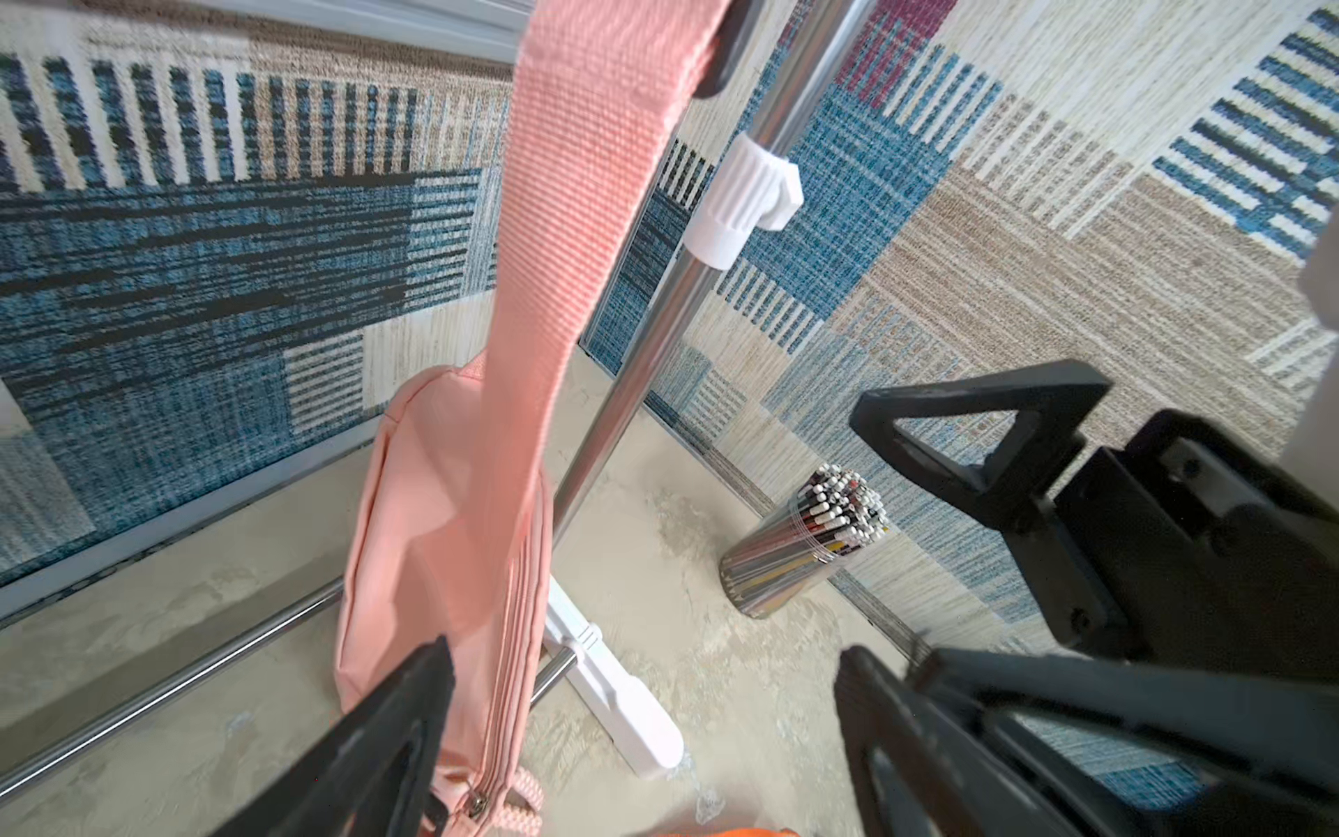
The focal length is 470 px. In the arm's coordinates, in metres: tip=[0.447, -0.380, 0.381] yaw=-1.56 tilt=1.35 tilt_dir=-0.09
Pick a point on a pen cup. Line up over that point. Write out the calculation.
Pen cup: at (805, 551)
Going straight down, the gripper lands: below the image
Offset right in the image ≈ 0.270 m
Offset up in the image ≈ 0.231 m
Image right, in the arm's axes = (cos(yaw), sin(yaw)) = (cos(-1.56), sin(-1.56)) = (0.011, -1.000)
Image up, in the arm's axes = (-sin(yaw), cos(yaw)) = (1.000, 0.011)
Move = offset right × image right + offset up × image up = 0.270 × (0.011, -1.000) + 0.231 × (1.000, 0.011) = (0.234, -0.267) m
New position = tip + move = (0.447, -0.380) + (0.234, -0.267) = (0.681, -0.647) m
Length of the move = √(0.234² + (-0.267)²) = 0.355 m
Lined up before the move (within 0.02 m)? 0.355 ≥ 0.02, so no
